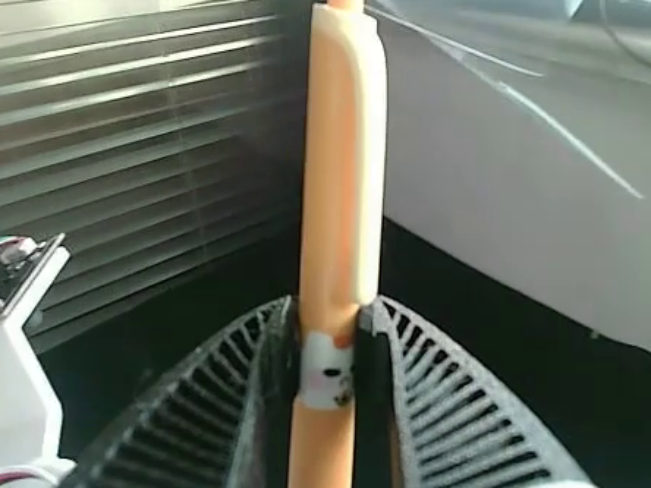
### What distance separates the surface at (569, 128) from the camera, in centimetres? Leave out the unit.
54.7

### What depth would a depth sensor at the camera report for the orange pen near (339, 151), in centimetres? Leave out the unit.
12.6

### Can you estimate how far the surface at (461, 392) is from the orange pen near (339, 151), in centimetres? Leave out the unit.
5.1

